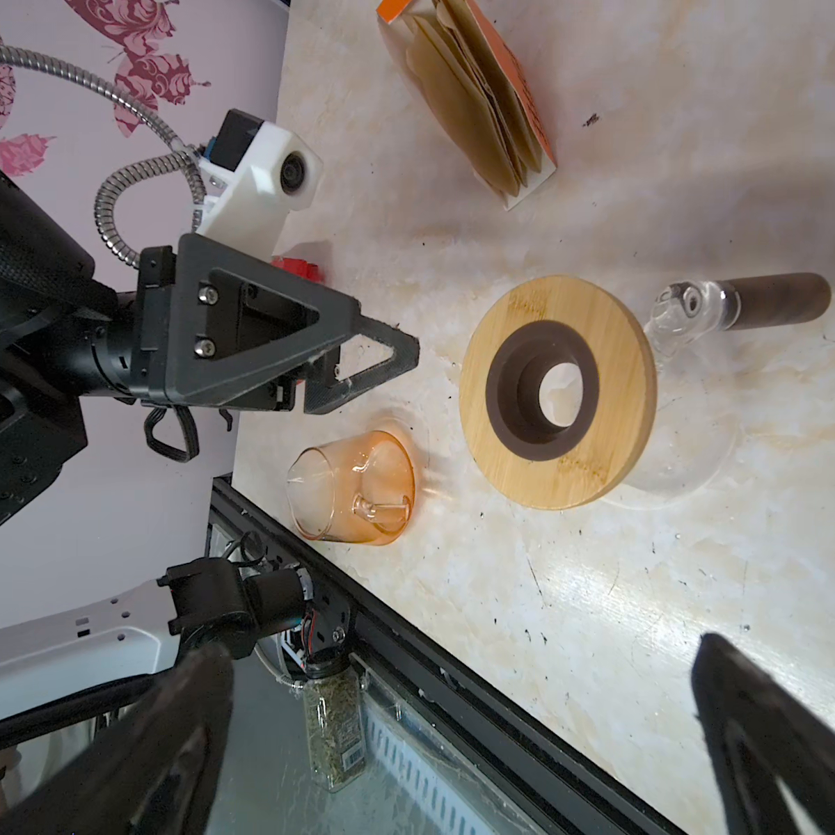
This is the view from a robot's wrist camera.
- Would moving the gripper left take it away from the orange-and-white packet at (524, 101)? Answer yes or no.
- Yes
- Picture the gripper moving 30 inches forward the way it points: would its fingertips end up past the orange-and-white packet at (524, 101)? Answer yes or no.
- Yes
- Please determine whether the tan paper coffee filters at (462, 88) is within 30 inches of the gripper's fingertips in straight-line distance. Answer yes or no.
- Yes
